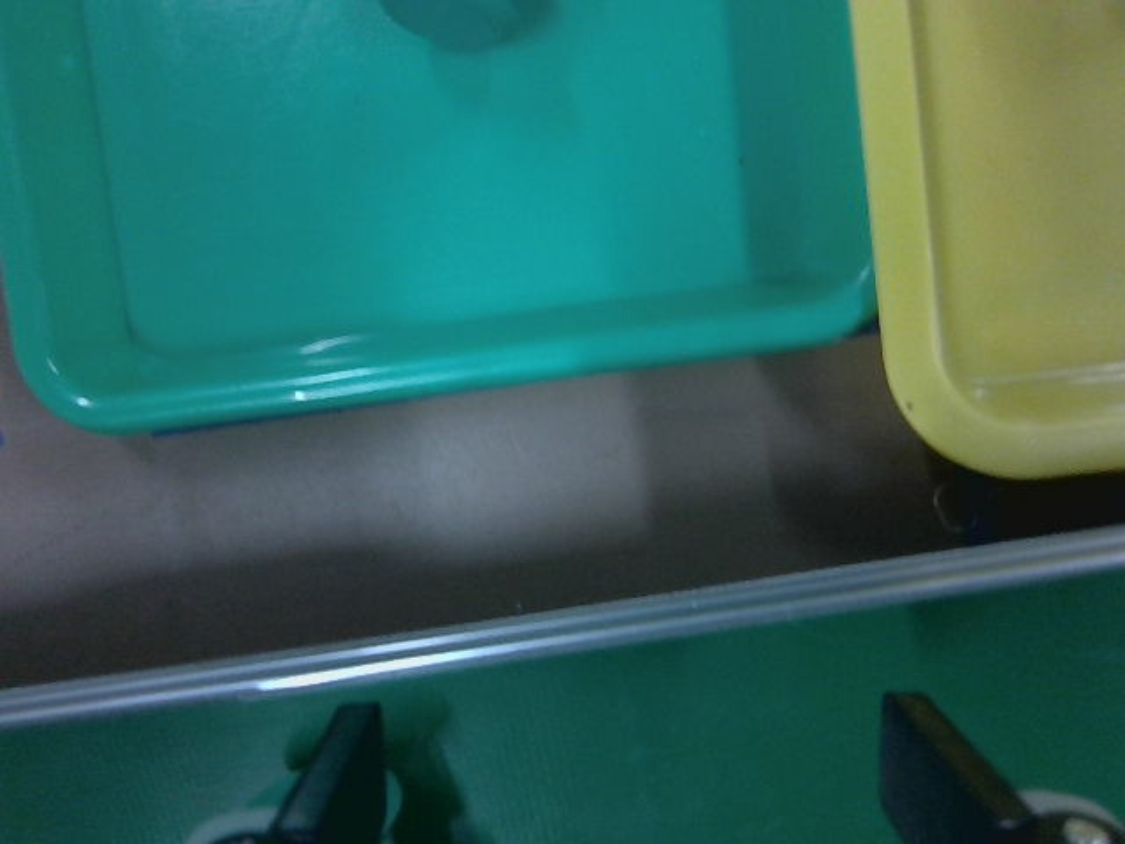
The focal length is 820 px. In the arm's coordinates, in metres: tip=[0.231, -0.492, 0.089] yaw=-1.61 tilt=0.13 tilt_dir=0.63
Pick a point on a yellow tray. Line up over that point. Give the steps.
Yellow tray: pixel (990, 97)
Where the gripper would land: (627, 674)
Error right in the picture ~ 0.106 m
Error up in the picture ~ 0.147 m
Picture right, in the arm's axes = (cos(yaw), sin(yaw)) = (cos(-1.61), sin(-1.61)) = (-0.039, -0.999)
Picture up, in the arm's axes = (-sin(yaw), cos(yaw)) = (0.999, -0.039)
Move = error right * picture right + error up * picture up = 0.106 * (-0.039, -0.999) + 0.147 * (0.999, -0.039) = (0.143, -0.112) m
Target = tip + move = (0.231, -0.492) + (0.143, -0.112) = (0.374, -0.604) m
Length of the move = sqrt(0.143**2 + (-0.112)**2) = 0.182 m
Lined up to begin with (within 0.02 m)? 0.182 >= 0.02, so no
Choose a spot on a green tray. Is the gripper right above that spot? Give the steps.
Green tray: pixel (287, 206)
Where the gripper would land: (627, 674)
Error right in the picture ~ -0.102 m
Error up in the picture ~ 0.124 m
Picture right, in the arm's axes = (cos(yaw), sin(yaw)) = (cos(-1.61), sin(-1.61)) = (-0.039, -0.999)
Picture up, in the arm's axes = (-sin(yaw), cos(yaw)) = (0.999, -0.039)
Move = error right * picture right + error up * picture up = -0.102 * (-0.039, -0.999) + 0.124 * (0.999, -0.039) = (0.128, 0.097) m
Target = tip + move = (0.231, -0.492) + (0.128, 0.097) = (0.359, -0.395) m
Length of the move = sqrt(0.128**2 + 0.097**2) = 0.161 m
Lined up (within 0.02 m)? 0.161 >= 0.02, so no
